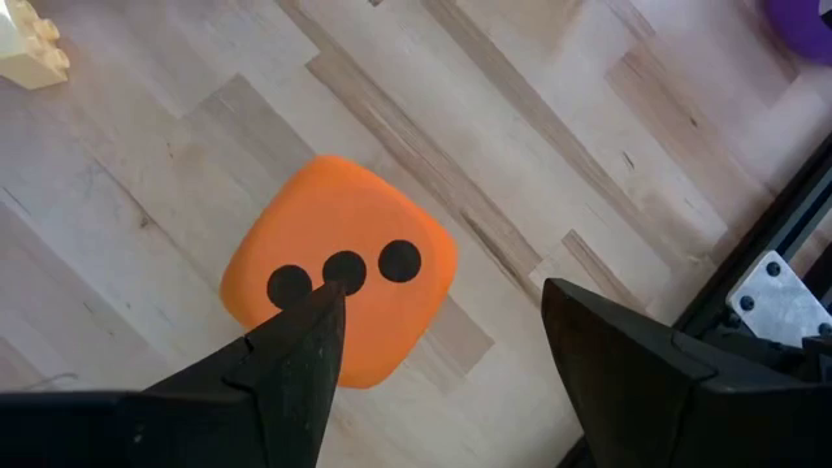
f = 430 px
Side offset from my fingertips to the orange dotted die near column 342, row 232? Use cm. Left: 3.8 cm.
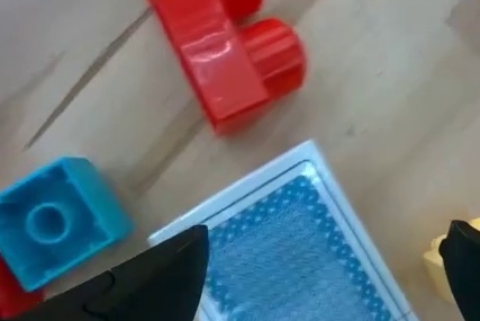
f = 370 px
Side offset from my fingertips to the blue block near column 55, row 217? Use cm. Left: 8.8 cm.
